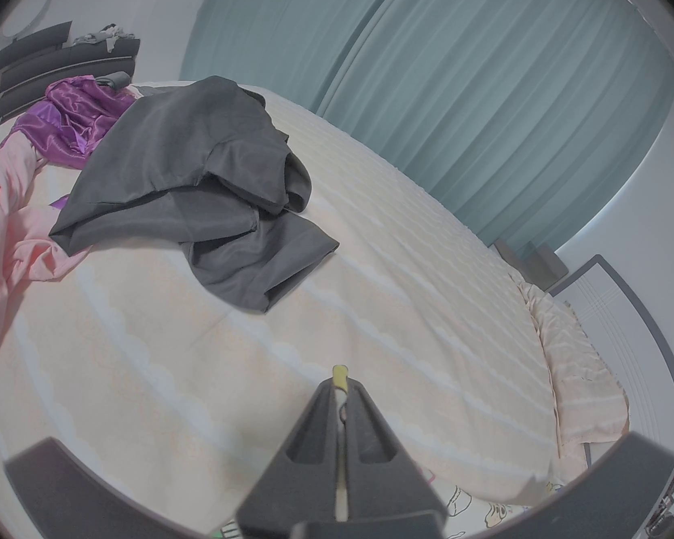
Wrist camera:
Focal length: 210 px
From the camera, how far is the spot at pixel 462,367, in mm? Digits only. 248
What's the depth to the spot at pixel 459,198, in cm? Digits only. 111.0
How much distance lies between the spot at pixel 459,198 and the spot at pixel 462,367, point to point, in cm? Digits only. 116.8
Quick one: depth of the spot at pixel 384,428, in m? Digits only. 0.061
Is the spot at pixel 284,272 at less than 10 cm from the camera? nope
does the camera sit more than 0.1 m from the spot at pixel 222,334 yep
